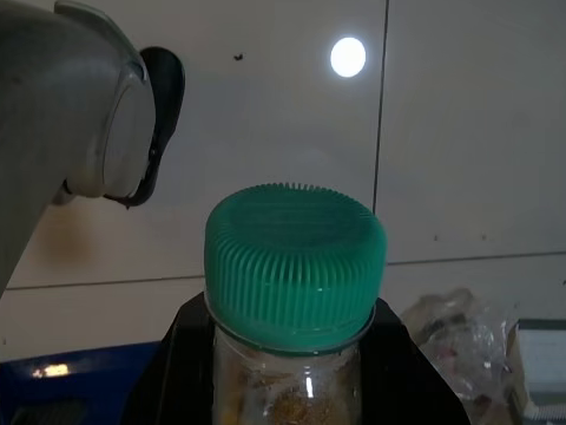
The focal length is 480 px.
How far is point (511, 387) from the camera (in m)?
0.732
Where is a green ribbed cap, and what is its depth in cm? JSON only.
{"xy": [296, 254], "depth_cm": 6.6}
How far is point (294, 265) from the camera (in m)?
0.065
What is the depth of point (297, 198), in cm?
8.2
